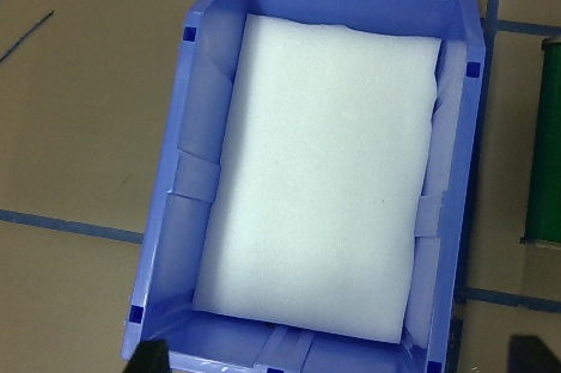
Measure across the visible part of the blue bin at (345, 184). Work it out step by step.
True size: about 19.9 cm
Endpoints: (161, 160), (464, 201)
Size in pixels = sqrt((464 - 161)^2 + (201 - 160)^2) = 306 px
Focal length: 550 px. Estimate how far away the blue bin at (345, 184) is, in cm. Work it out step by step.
Distance from the camera = focal length * true size / size in pixels = 550 * 19.9 / 306 = 35.8 cm
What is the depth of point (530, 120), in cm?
48.5
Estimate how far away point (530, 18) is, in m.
0.497
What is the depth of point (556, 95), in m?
0.419
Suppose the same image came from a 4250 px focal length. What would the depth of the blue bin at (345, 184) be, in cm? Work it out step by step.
Distance from the camera = focal length * true size / size in pixels = 4250 * 19.9 / 306 = 276.4 cm
